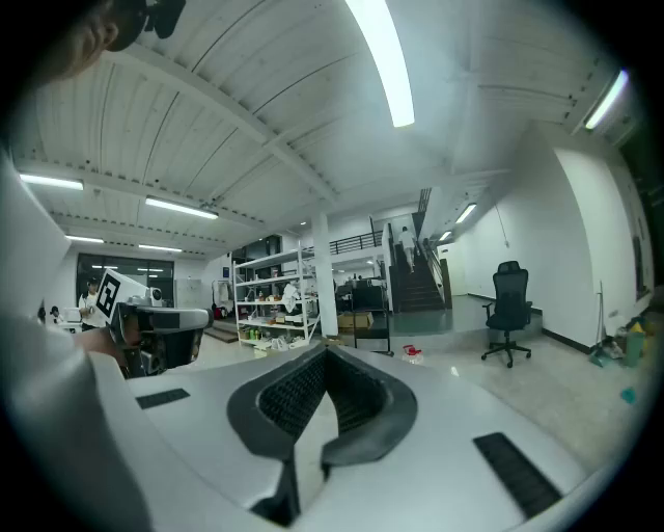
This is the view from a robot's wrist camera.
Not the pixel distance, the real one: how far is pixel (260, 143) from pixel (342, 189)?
Approximately 1632 mm
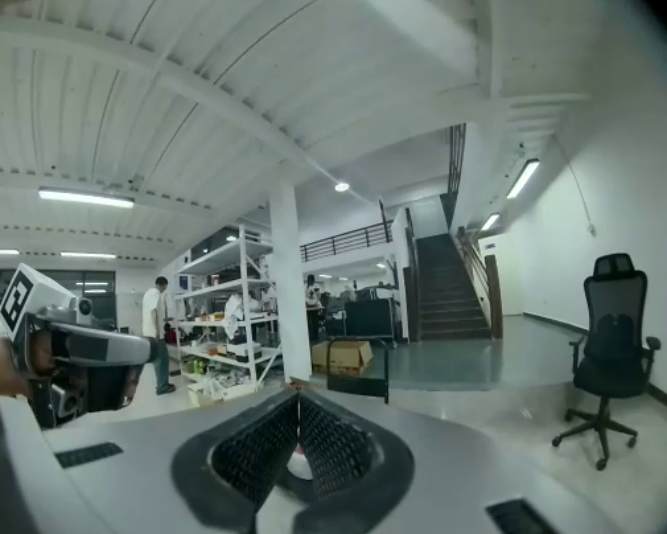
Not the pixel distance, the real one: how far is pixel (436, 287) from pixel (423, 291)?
Approximately 322 mm
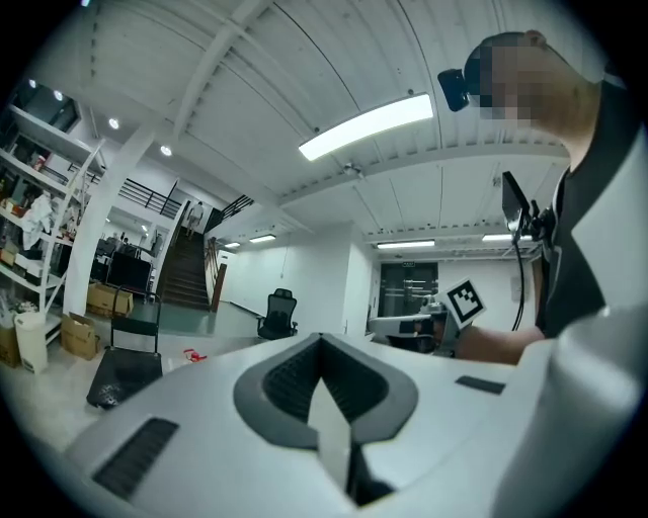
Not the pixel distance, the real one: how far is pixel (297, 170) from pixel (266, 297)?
Approximately 3399 mm
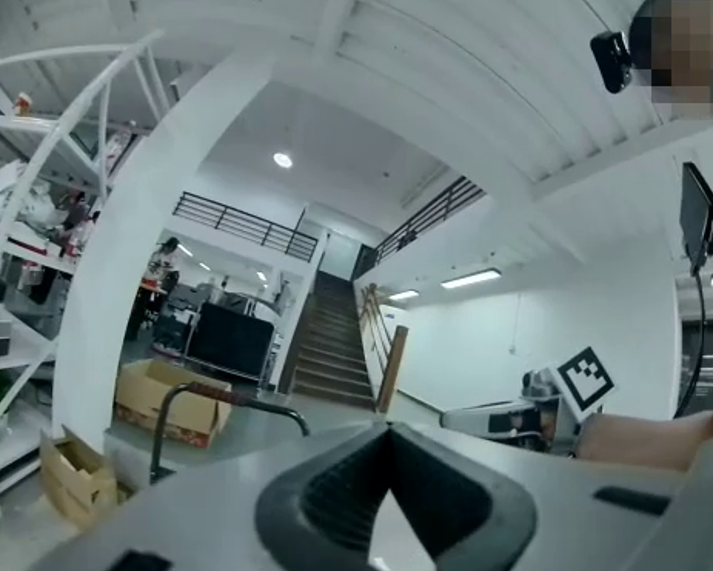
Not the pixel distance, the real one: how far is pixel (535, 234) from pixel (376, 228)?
Approximately 5943 mm
